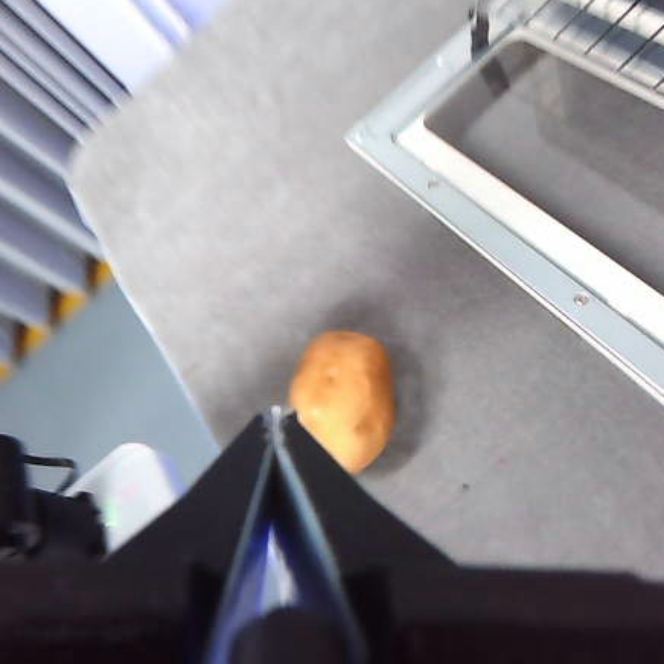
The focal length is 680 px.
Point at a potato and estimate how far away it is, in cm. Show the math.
Location: (340, 393)
Endpoints: (306, 349), (391, 434)
Size in the image = sqrt((391 - 306)**2 + (434 - 349)**2) = 120 px
Physical size ~ 7.2 cm
Distance from the camera = focal length * physical size / size in the image = 680 * 7.2 / 120 = 40.8 cm
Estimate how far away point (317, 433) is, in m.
0.397
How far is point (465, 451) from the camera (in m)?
0.405
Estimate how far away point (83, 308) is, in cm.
191.1
